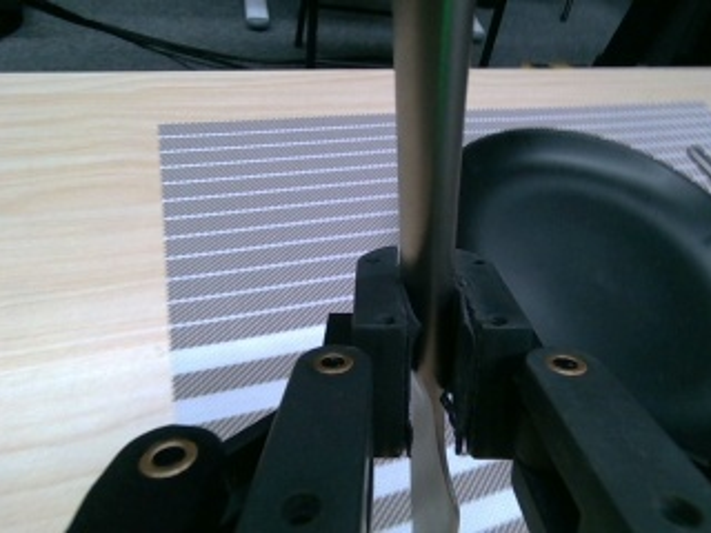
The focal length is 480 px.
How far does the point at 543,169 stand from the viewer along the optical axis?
29.2 cm

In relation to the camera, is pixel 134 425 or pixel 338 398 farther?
pixel 134 425

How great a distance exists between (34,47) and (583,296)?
1565 mm

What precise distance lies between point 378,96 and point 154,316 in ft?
0.703

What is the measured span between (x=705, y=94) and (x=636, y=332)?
0.312m

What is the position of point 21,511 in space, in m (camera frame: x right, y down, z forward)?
(-0.114, 0.084, 0.170)

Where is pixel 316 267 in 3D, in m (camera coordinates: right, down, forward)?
(-0.019, 0.001, 0.246)

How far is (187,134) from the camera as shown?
29.0 cm

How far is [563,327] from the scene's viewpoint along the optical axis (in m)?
0.237

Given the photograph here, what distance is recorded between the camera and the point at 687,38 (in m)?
1.239

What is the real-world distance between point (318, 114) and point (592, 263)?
193mm

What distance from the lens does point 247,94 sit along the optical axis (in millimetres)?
320

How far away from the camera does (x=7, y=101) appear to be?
0.286m

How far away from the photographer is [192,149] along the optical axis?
0.928 ft

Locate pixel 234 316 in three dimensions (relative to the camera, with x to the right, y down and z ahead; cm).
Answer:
(-5.5, 2.3, 22.4)

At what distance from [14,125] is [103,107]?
4.6 centimetres

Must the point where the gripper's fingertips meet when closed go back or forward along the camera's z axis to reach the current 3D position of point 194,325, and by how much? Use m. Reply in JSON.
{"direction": "forward", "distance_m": 0.106}

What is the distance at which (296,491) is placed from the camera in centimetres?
5.0

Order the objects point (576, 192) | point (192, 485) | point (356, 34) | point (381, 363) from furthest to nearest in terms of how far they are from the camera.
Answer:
point (356, 34)
point (576, 192)
point (381, 363)
point (192, 485)

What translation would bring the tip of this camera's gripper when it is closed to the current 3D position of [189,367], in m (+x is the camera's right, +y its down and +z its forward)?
(-0.086, 0.035, 0.095)

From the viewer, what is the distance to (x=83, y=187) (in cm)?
25.6

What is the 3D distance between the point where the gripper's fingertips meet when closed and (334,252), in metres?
0.144

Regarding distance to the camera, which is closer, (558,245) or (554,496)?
(554,496)

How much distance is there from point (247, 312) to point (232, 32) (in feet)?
4.964

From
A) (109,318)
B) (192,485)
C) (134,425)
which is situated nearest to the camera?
(192,485)

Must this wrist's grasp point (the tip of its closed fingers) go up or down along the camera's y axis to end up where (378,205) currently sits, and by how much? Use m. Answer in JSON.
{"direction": "up", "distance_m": 0.043}
